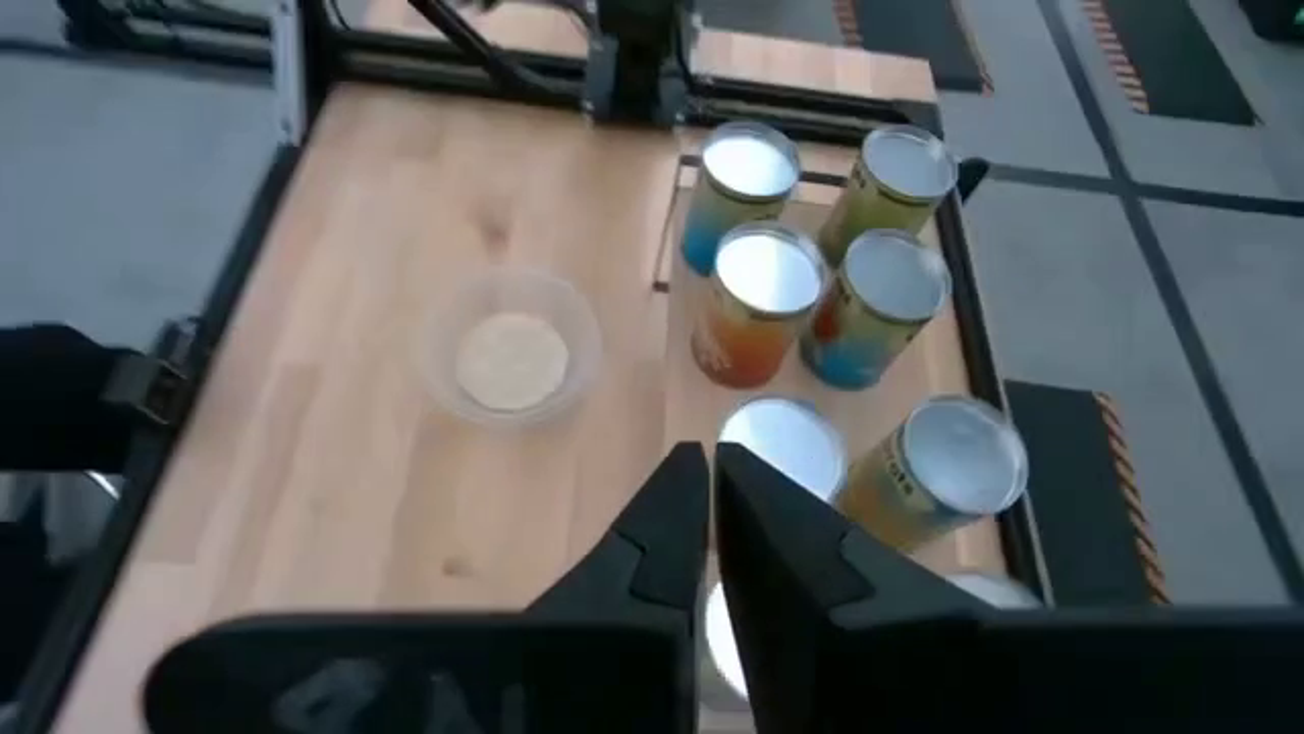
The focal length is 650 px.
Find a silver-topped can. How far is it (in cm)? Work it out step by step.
Location: (940, 478)
Endpoints: (894, 432), (972, 521)
Size in pixels = √((972 - 894)² + (521 - 432)²) = 118 px
Actual size ≈ 6.0 cm
Distance = focal length · actual size / size in pixels = 650 · 6.0 / 118 = 33.1 cm
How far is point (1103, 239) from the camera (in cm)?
201.8
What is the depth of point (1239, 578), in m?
1.536
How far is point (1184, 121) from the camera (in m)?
2.343
